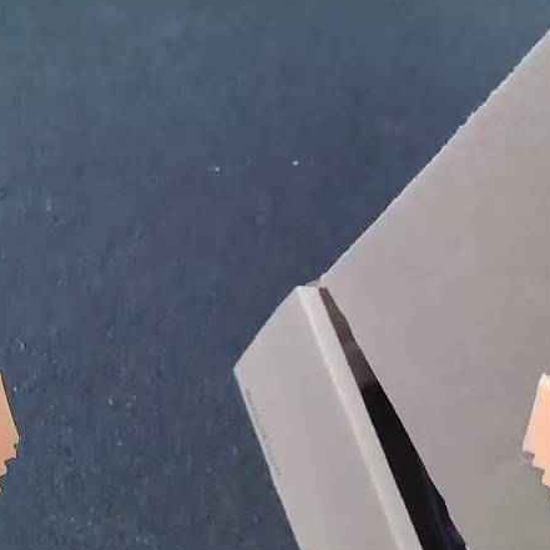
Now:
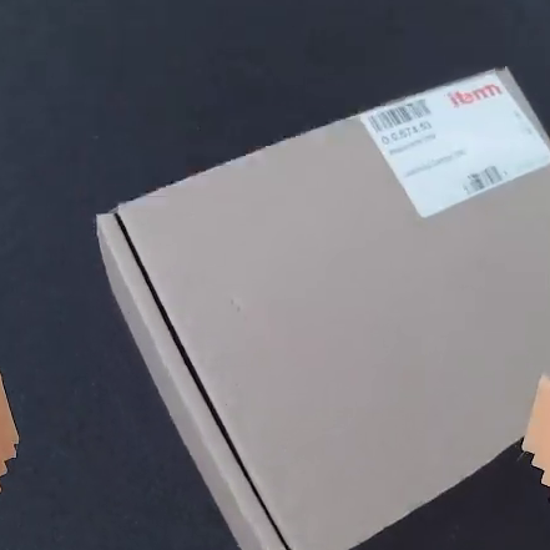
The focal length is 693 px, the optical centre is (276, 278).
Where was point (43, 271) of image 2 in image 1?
[143, 330]
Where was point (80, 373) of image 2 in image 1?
[179, 460]
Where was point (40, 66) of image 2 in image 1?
[154, 83]
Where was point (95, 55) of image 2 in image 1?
[220, 83]
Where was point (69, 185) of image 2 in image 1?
[182, 231]
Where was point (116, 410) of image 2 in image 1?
[219, 509]
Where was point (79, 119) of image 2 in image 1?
[198, 153]
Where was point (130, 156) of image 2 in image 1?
[257, 209]
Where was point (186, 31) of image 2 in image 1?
[324, 76]
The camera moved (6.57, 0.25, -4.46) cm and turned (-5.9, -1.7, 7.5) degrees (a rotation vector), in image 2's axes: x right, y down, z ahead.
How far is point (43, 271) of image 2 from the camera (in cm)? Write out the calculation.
Match in image 1: (143, 330)
Lens distortion: too large to triangulate
Depth ≈ 29.9 cm
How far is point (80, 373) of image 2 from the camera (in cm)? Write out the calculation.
Match in image 1: (179, 460)
Lens distortion: too large to triangulate
Depth ≈ 28.9 cm
